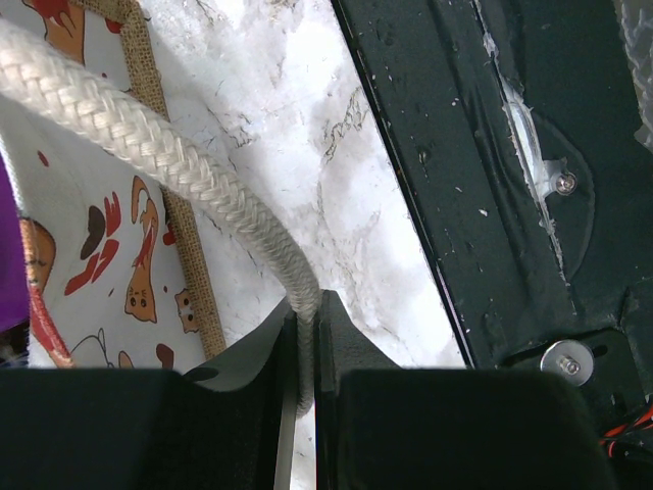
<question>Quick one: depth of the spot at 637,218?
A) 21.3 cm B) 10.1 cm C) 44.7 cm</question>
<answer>A) 21.3 cm</answer>
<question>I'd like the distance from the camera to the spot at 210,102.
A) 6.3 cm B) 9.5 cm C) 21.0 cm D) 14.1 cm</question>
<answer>C) 21.0 cm</answer>
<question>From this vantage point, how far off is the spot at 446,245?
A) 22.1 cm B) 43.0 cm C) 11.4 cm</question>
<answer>A) 22.1 cm</answer>
